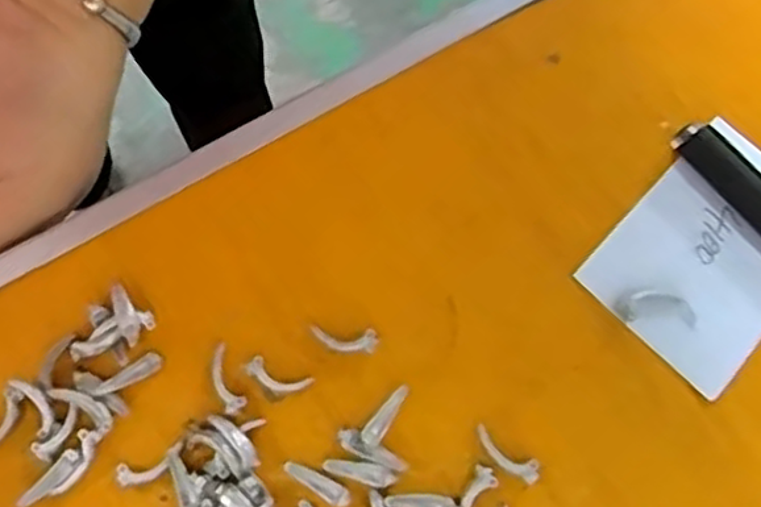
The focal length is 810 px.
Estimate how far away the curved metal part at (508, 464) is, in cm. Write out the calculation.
Edge pixels: (478, 436), (539, 476)
Physical span: about 2.1 cm
Span in pixels = sqrt((539 - 478)^2 + (476 - 436)^2) = 73 px
Depth = focal length * physical span / span in pixels = 810 * 2.1 / 73 = 23.3 cm
